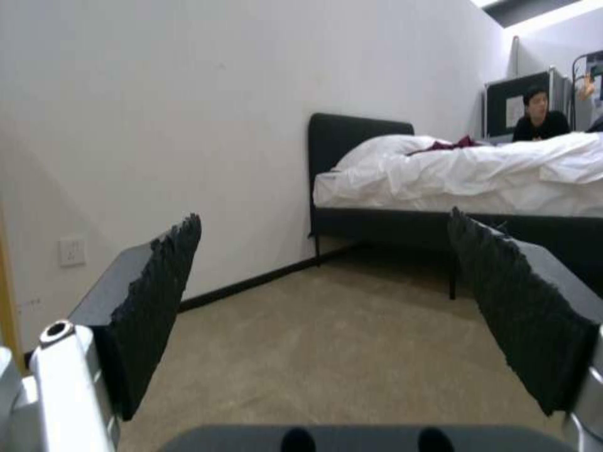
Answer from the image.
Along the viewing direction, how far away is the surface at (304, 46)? 212.2 centimeters
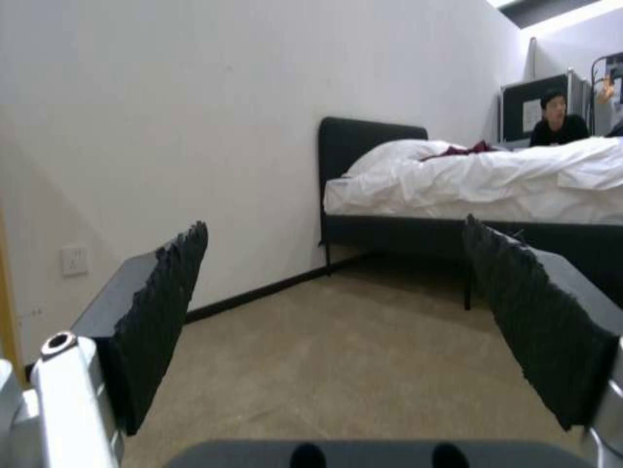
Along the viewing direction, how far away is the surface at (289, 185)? 203.1 centimeters
